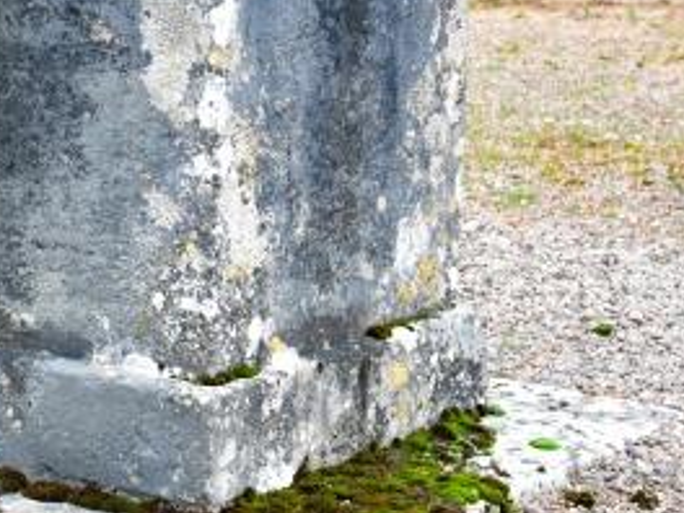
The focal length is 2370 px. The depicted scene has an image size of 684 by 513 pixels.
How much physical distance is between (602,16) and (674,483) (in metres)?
7.64

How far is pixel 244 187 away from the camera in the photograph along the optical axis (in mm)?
3705

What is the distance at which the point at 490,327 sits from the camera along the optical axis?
5.81 m

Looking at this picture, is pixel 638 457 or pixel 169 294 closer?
pixel 169 294

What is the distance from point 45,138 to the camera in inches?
148

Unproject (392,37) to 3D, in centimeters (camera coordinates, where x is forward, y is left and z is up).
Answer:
(402, -9, 37)

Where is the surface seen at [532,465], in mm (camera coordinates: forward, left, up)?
(4194, -332, -365)

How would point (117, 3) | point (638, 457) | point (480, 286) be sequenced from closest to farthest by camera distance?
point (117, 3), point (638, 457), point (480, 286)

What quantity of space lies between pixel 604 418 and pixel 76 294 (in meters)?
1.22

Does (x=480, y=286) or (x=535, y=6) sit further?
(x=535, y=6)

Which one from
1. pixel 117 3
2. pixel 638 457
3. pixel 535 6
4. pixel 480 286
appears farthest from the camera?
pixel 535 6

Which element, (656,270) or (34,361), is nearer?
(34,361)

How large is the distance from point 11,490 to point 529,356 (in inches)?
78.7

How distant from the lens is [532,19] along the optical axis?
1172 cm

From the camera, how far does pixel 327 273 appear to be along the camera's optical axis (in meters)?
3.97

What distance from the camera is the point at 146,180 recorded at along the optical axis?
145 inches

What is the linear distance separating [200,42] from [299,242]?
43 centimetres

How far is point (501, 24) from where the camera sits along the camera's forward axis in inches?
454

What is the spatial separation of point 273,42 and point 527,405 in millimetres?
1168

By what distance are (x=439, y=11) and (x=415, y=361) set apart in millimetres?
616

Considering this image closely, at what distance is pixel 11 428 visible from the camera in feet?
12.5

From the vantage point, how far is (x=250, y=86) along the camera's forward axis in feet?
12.1

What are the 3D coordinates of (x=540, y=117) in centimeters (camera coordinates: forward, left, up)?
(891, -74, 52)
